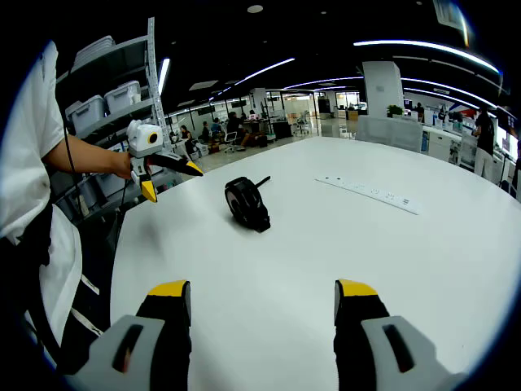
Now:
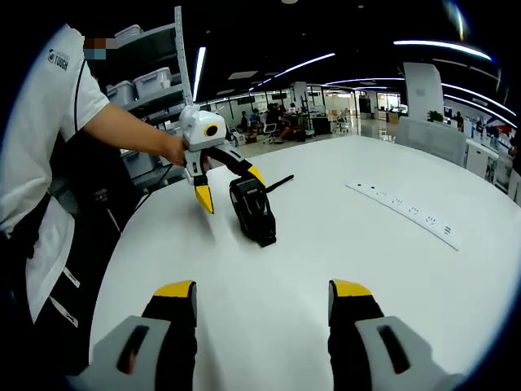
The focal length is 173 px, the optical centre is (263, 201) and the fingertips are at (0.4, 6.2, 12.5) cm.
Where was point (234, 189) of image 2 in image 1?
[232, 189]
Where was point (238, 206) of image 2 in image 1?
[235, 202]
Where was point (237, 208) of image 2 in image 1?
[234, 204]
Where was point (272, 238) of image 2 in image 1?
[267, 224]
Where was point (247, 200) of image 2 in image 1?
[245, 196]
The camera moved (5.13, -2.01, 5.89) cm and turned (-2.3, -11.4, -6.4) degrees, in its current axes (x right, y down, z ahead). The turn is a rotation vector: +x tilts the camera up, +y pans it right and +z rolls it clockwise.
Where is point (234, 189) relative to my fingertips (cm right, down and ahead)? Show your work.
Same point in image 1: (232, 189)
Lens distortion: small
Without the rotation = (232, 189) rotated by (2.3, 11.4, 6.4) degrees = (269, 181)
Shift in x = 269 - 234 = 35 px
Pixels from centre = 269 - 263 = 6 px
Depth = (focal length * move right - pixels from centre * move ahead) / shift = (173 * 5.13 - 6 * 5.89) / 35 = (887.49 - 35.34) / 35 = 852.15 / 35 = 24.3 cm
Right of the camera = (x - centre x) * depth / focal length = (234 - 263) * 24.3 / 173 = -4.1 cm
Down from the camera = (y - centre y) * depth / focal length = (189 - 201) * 24.3 / 173 = -1.7 cm
Offset = (right, down, depth) - fingertips = (-4.1, -1.7, 24.3) - (0.4, 6.2, 12.5) = (-4.5, -7.9, 11.8) cm
Between the fingers? no
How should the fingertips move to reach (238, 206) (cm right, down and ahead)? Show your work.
Same point in image 1: (235, 202)
Lens distortion: small
Without the rotation = (235, 202) rotated by (2.3, 11.4, 6.4) degrees = (270, 194)
Shift in x = 270 - 238 = 32 px
Pixels from centre = 270 - 263 = 7 px
Depth = (focal length * move right - pixels from centre * move ahead) / shift = (173 * 5.13 - 7 * 5.89) / 32 = (887.49 - 41.23) / 32 = 846.26 / 32 = 26.4 cm
Right of the camera = (x - centre x) * depth / focal length = (238 - 263) * 26.4 / 173 = -3.8 cm
Down from the camera = (y - centre y) * depth / focal length = (206 - 201) * 26.4 / 173 = 0.8 cm
Offset = (right, down, depth) - fingertips = (-3.8, 0.8, 26.4) - (0.4, 6.2, 12.5) = (-4.2, -5.4, 13.9) cm
Between the fingers? no
